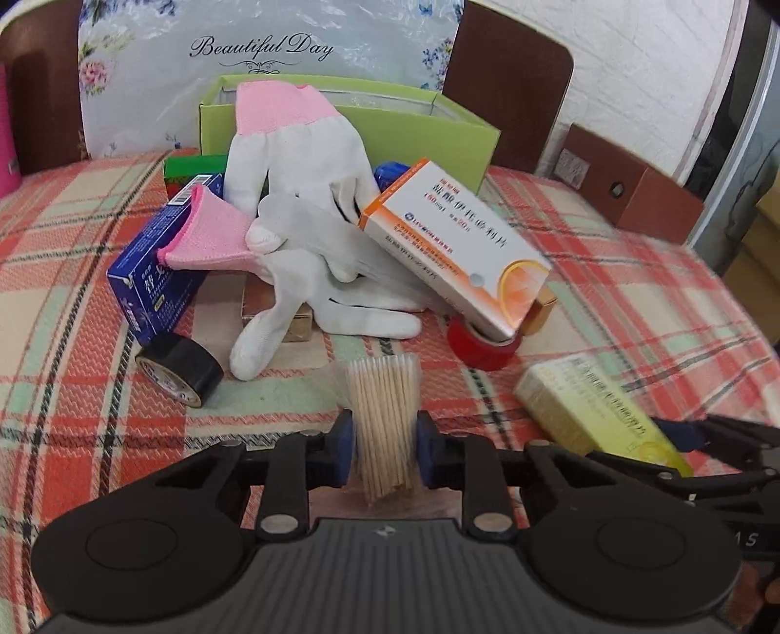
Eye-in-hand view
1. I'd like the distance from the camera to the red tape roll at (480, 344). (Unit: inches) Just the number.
8
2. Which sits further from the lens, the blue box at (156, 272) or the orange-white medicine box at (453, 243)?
orange-white medicine box
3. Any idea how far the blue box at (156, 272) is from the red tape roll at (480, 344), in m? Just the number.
0.19
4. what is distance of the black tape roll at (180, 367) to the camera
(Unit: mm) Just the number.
143
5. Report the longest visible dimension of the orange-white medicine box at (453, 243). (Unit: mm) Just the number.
112
